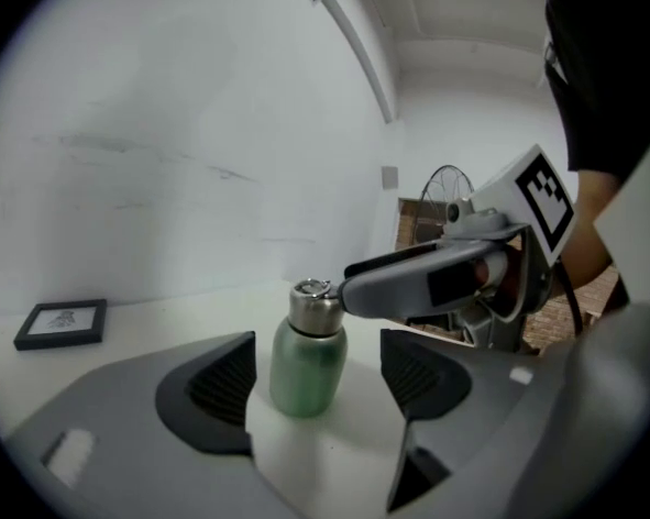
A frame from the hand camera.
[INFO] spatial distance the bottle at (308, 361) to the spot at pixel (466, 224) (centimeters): 16.5
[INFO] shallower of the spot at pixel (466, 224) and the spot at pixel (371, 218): spot at pixel (466, 224)
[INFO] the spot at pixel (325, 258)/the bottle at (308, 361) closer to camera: bottle at (308, 361)
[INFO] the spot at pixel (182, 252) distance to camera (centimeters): 27.4
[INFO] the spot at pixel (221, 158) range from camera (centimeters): 28.9
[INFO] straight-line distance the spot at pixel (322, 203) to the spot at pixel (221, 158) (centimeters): 43.3
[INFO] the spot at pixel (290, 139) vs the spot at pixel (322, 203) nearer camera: spot at pixel (290, 139)
